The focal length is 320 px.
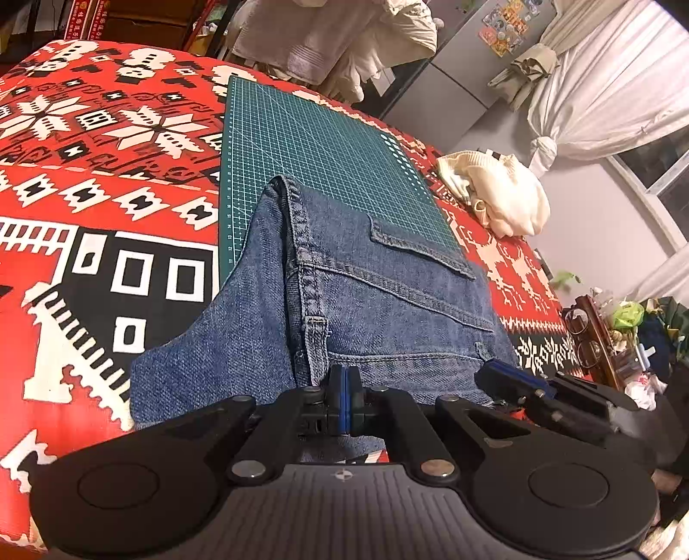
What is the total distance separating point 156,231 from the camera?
17.6 centimetres

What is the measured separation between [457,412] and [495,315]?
251 mm

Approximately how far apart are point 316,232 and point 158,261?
10.3 centimetres

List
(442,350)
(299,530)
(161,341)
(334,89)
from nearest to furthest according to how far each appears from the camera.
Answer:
(299,530)
(161,341)
(442,350)
(334,89)

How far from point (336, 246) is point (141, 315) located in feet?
0.426

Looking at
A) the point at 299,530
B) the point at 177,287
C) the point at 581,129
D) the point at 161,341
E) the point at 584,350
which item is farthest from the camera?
the point at 581,129

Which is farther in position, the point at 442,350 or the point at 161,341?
the point at 442,350

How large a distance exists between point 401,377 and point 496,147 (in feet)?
6.007

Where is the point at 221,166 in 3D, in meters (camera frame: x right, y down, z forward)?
(-0.102, -0.111, 0.236)

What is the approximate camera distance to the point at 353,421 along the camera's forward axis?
0.105 metres

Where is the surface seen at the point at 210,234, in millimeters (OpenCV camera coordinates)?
(-90, -44, 199)

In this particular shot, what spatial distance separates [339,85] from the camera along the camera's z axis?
0.831 m

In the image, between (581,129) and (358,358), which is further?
(581,129)

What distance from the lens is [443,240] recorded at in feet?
1.240

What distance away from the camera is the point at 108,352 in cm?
12.6

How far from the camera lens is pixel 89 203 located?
153 millimetres

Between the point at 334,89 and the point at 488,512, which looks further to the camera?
the point at 334,89

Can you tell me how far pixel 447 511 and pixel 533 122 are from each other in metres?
1.810

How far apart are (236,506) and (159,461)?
0.024 m

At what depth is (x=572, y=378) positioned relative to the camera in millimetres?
212

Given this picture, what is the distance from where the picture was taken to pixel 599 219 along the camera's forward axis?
1068mm

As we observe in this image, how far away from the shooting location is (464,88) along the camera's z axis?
1.356m

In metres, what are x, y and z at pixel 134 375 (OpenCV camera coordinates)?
(-0.086, 0.031, 0.109)
